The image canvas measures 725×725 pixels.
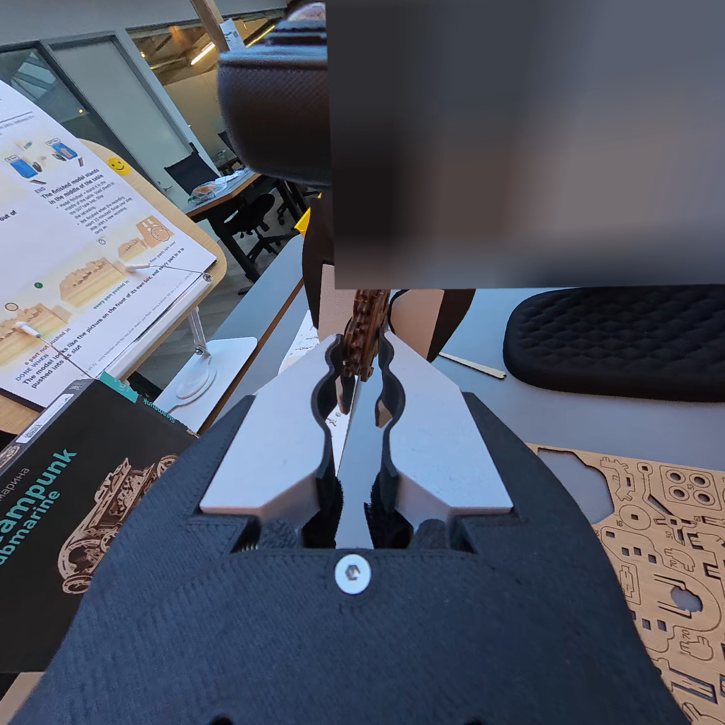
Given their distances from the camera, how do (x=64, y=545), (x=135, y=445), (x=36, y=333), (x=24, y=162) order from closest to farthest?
(x=64, y=545)
(x=135, y=445)
(x=36, y=333)
(x=24, y=162)

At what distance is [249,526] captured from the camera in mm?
62

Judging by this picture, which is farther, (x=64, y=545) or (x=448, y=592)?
(x=64, y=545)

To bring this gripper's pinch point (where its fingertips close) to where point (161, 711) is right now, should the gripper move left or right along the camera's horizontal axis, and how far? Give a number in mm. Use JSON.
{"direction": "left", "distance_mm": 24}

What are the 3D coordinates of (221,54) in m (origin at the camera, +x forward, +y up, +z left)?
(0.064, 0.064, 0.029)

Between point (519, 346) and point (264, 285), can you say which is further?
point (264, 285)

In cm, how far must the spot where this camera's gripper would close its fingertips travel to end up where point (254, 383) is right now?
35.5

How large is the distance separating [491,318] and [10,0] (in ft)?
18.007

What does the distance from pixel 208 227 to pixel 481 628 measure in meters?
5.267

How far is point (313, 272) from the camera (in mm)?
172

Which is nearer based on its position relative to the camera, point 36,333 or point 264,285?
point 36,333

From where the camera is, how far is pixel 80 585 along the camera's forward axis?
24.6cm

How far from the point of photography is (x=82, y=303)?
1.149ft

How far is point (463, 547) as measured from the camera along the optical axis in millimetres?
60

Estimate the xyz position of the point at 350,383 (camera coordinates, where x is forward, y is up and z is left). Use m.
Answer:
(0.193, -0.013, 0.008)

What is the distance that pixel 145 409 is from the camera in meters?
0.298

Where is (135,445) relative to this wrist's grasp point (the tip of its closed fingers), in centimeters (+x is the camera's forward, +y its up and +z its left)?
(13.5, -9.3, 21.4)

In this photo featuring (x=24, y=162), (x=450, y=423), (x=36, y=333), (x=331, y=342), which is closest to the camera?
(x=450, y=423)

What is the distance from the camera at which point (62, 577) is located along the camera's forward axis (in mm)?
236

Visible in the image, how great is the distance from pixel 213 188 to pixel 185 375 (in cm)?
230.7

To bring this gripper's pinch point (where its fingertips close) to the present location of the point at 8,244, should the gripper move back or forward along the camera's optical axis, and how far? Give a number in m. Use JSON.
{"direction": "forward", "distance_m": 0.166}

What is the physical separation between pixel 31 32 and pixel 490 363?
5.428m

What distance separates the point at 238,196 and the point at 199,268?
85.89 inches

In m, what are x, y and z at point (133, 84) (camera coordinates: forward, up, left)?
(3.832, 3.508, 2.880)

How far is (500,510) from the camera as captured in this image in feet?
0.208

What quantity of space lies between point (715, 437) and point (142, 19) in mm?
6526

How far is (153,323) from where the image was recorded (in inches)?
15.43
